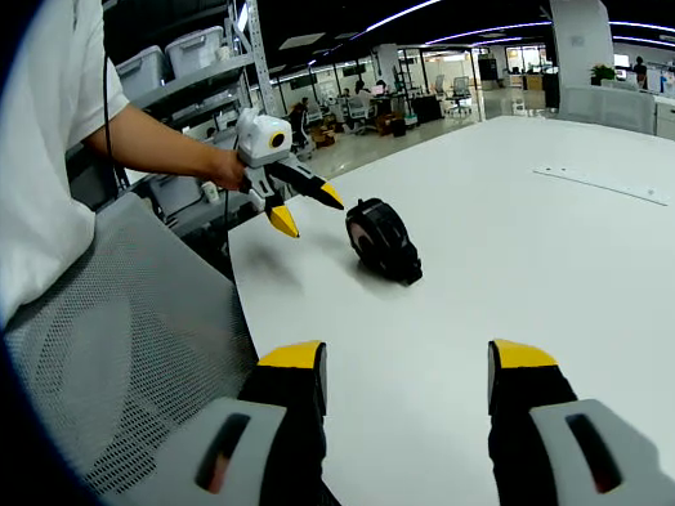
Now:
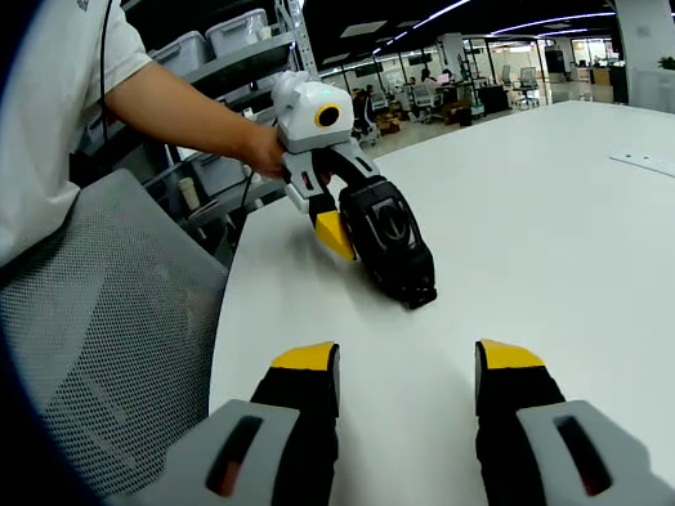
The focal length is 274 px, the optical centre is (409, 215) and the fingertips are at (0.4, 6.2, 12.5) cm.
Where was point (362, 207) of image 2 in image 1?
[373, 221]
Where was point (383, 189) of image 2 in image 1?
[383, 208]
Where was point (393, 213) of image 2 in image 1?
[393, 227]
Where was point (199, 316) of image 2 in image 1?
[218, 320]
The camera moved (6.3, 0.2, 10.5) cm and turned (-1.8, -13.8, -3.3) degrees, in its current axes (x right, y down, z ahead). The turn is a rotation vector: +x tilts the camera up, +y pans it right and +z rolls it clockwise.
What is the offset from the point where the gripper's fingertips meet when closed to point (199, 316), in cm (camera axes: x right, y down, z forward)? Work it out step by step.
Same point in image 1: (218, 320)
Lens distortion: too large to triangulate
Estimated depth ≈ 22.7 cm
Right of the camera ≈ -23.9 cm
Down from the camera ≈ 11.4 cm
From the fingertips = (right, down, depth) - fingertips = (-23.9, 11.4, 22.7) - (0.4, 6.2, 12.5) = (-24.3, 5.2, 10.2) cm
Between the fingers? no
